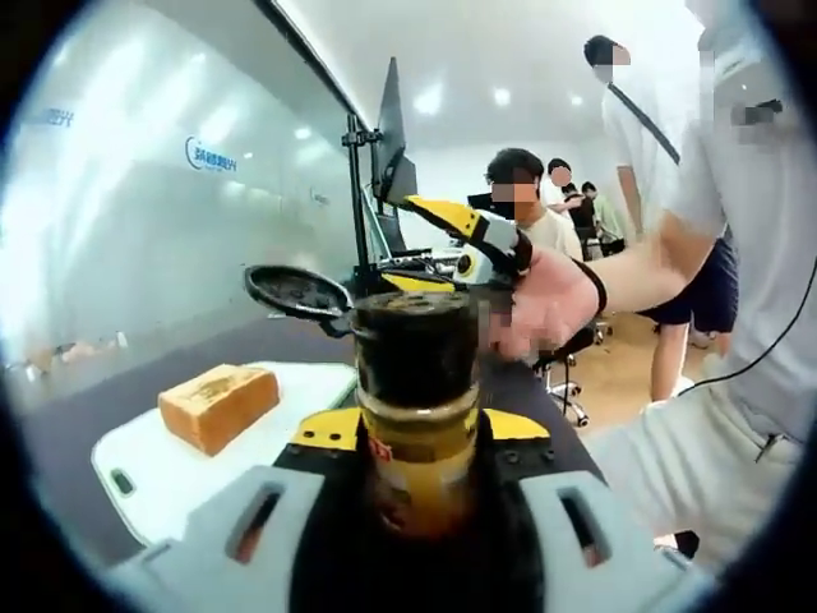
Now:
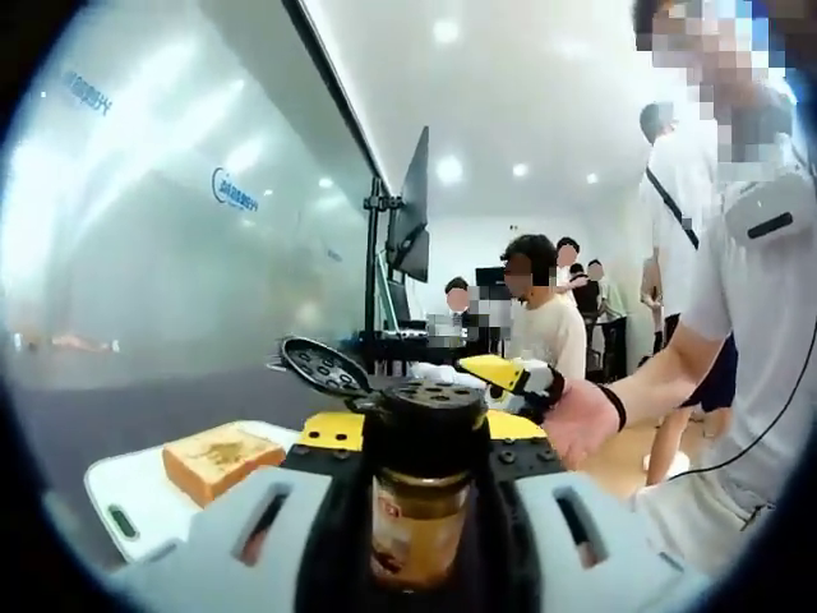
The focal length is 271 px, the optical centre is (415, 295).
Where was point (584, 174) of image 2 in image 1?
[568, 95]
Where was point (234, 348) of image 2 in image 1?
[234, 307]
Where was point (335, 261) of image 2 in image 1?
[322, 204]
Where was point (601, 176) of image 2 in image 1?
[587, 96]
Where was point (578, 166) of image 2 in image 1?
[562, 87]
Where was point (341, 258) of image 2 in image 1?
[329, 201]
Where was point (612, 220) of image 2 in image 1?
[602, 141]
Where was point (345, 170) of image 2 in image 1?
[321, 116]
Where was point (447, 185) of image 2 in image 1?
[428, 118]
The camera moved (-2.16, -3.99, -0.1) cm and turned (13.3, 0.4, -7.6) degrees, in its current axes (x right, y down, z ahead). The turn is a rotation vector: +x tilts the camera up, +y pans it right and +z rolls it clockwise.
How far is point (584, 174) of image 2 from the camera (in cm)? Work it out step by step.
In image 1: (568, 95)
Lens distortion: too large to triangulate
Depth ≈ 226.9 cm
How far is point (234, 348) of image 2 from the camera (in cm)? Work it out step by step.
In image 1: (234, 307)
Lens distortion: too large to triangulate
Depth ≈ 69.7 cm
